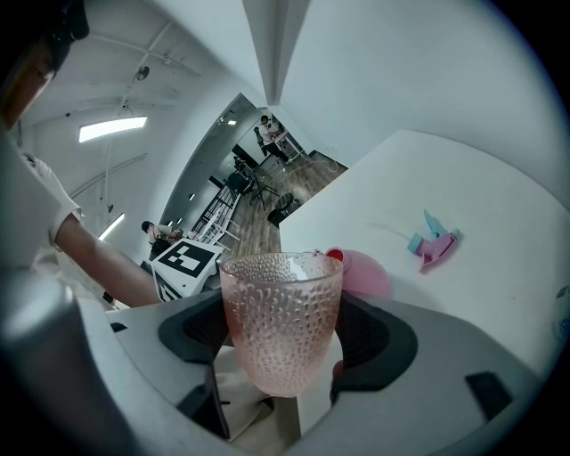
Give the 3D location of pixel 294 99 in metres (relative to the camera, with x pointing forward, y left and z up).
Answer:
(1.242, -0.147, 1.476)

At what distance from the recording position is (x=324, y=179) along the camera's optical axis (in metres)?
2.032

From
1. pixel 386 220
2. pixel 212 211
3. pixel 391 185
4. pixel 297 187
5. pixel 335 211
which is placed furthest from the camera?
pixel 212 211

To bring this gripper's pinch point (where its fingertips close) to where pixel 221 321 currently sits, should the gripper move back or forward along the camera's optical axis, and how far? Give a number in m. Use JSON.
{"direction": "back", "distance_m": 0.040}

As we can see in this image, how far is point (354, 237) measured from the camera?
28.1cm

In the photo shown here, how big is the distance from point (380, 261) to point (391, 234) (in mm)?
58

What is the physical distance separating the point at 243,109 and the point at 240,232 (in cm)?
384.3

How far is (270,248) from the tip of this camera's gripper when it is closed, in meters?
1.916

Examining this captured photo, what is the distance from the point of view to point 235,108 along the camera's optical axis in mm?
3329

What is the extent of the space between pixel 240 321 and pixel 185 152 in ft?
12.550

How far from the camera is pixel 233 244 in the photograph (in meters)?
3.177

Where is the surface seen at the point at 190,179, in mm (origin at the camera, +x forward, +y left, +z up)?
(3835, 3036, 1494)

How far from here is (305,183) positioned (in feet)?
7.894

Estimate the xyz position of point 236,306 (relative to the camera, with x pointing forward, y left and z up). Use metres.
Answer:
(0.062, 0.024, -0.043)

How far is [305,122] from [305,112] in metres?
0.378

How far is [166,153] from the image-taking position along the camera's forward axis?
2473 mm

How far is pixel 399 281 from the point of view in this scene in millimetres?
169

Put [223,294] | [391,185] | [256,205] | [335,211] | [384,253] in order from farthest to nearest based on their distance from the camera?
1. [256,205]
2. [335,211]
3. [391,185]
4. [384,253]
5. [223,294]

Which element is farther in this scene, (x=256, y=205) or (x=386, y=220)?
(x=256, y=205)

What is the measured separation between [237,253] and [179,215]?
301.5cm

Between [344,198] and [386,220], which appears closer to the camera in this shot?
[386,220]

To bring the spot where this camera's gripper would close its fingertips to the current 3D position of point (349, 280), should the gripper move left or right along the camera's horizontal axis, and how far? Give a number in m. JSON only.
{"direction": "right", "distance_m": 0.070}

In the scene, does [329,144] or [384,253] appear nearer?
[384,253]

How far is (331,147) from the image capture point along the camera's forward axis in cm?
162.2

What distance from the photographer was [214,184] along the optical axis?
424.2 centimetres

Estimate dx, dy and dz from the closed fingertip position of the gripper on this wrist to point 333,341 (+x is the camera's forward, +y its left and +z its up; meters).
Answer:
(0.076, -0.097, -0.151)

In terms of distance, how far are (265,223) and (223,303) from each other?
255.5 cm
